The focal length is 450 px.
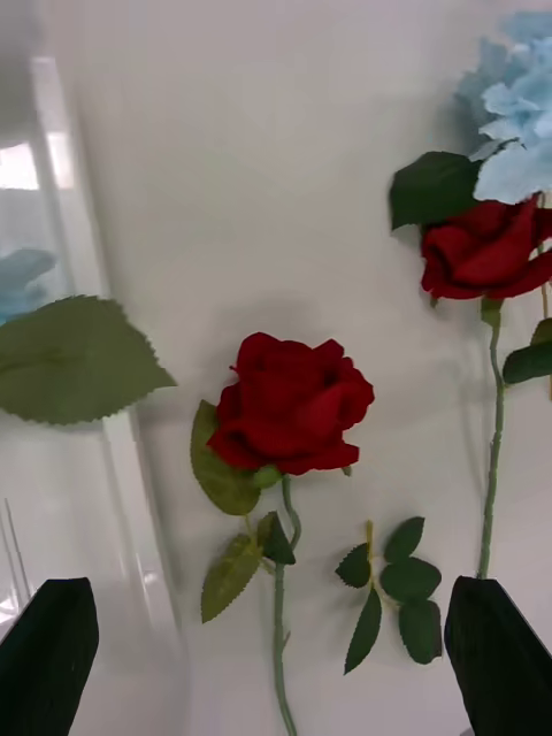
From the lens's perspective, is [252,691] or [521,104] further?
[252,691]

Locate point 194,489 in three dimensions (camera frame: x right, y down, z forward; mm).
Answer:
(-49, 76, 281)

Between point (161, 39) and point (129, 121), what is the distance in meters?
0.054

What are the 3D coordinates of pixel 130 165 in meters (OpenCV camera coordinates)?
(-0.083, -0.118, 0.259)

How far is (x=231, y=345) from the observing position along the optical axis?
0.286 meters

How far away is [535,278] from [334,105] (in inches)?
7.04

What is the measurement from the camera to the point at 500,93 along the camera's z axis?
270 millimetres

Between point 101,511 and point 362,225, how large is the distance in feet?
0.819

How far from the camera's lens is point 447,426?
353mm

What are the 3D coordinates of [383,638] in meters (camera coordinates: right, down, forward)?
(0.083, 0.206, 0.339)

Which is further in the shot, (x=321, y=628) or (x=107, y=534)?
(x=321, y=628)

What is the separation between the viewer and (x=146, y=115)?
261 millimetres

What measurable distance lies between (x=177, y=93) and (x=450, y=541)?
0.374 metres

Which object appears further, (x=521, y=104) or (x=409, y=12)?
(x=409, y=12)

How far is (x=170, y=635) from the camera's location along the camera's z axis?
0.248m

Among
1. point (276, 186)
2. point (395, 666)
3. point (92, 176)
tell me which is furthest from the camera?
point (395, 666)

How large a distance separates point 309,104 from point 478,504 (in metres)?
0.330

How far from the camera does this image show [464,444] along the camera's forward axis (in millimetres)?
359

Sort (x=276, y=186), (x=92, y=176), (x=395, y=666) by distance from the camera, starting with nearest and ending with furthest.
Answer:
(x=92, y=176) → (x=276, y=186) → (x=395, y=666)

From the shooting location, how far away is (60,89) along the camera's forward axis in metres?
0.221

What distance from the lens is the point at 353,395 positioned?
0.857ft

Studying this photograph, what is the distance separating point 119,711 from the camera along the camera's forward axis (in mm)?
270

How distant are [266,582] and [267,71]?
1.099 ft
